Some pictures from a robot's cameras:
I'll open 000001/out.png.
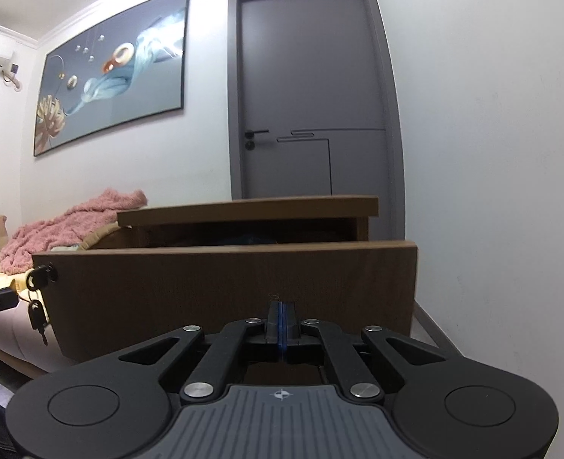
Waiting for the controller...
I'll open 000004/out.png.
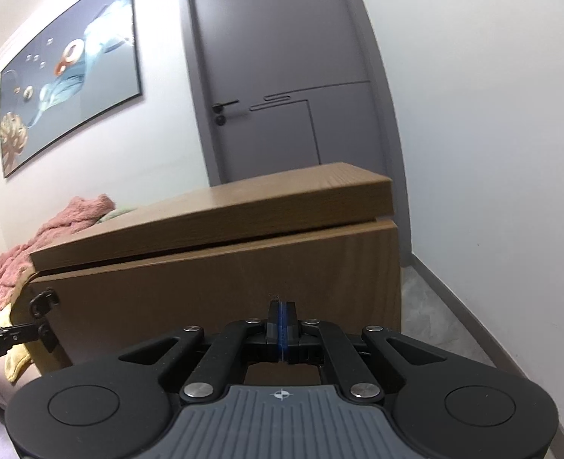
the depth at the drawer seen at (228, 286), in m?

0.21 m

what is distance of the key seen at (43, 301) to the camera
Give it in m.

0.22 m

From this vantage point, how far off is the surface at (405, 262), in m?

1.37 m

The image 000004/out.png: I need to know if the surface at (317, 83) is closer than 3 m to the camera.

Yes

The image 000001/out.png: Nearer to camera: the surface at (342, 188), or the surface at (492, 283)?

The surface at (492, 283)

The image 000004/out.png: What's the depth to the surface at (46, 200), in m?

1.41 m

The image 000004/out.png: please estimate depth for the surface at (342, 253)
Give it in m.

0.19 m

